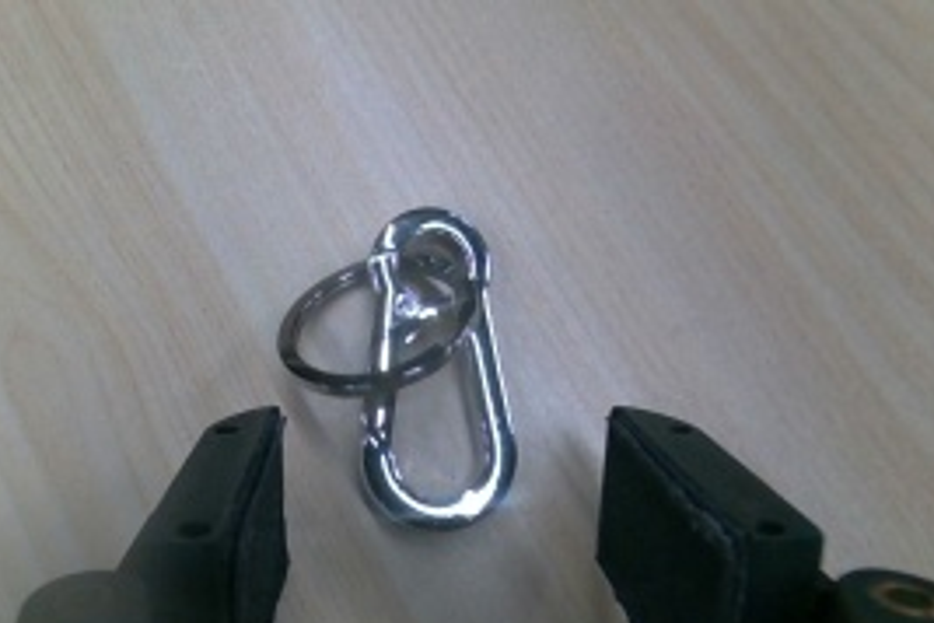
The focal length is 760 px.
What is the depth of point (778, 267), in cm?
12.1
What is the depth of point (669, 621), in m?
0.08
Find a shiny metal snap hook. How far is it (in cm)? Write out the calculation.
Location: (432, 246)
Edge pixels: (359, 263), (503, 490)
Size in pixels = √((503 - 359)² + (490 - 263)²) = 269 px
Physical size ≈ 4.3 cm
Distance = focal length · physical size / size in pixels = 760 · 4.3 / 269 = 12.1 cm
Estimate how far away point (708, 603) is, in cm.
7.1
